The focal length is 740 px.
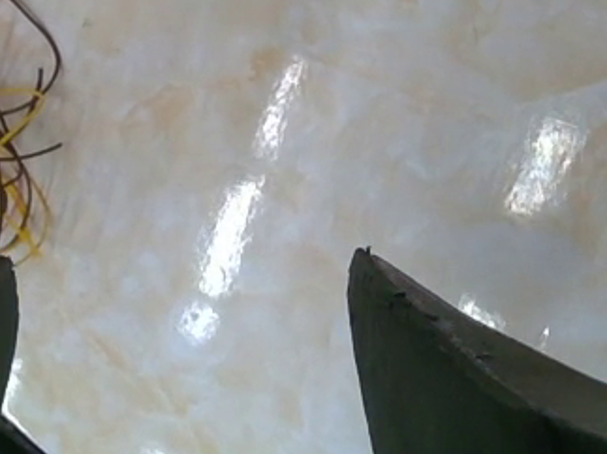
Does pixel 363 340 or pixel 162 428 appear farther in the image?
pixel 162 428

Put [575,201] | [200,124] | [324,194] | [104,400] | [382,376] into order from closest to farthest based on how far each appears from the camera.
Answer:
[382,376] < [575,201] < [324,194] < [200,124] < [104,400]

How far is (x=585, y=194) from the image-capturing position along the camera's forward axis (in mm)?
233

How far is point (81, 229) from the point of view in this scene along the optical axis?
1.074 feet

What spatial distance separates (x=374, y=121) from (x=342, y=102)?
14mm

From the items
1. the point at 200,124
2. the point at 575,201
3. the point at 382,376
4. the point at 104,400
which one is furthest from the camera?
the point at 104,400

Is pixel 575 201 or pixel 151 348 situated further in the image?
pixel 151 348

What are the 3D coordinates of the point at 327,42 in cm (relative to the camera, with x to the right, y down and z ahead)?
(0.9, -6.7, 26.7)

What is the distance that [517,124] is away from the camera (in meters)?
0.24

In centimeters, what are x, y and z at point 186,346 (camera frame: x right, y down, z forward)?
(-4.8, 4.9, 30.4)

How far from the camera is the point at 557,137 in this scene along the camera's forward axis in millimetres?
235

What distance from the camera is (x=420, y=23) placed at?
0.825ft

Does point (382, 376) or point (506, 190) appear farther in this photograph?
point (506, 190)

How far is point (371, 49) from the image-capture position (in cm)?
26.0

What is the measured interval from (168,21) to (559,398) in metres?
0.25

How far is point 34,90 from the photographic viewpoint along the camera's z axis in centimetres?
33.6

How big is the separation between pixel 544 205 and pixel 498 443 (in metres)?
0.17

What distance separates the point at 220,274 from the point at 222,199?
0.03 m

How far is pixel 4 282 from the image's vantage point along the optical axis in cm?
12.9

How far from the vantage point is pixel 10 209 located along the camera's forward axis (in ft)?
1.14

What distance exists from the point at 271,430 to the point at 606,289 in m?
0.13

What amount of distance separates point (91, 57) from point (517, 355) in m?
0.27

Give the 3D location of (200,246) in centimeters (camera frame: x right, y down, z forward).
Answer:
(-4.2, 0.8, 29.8)
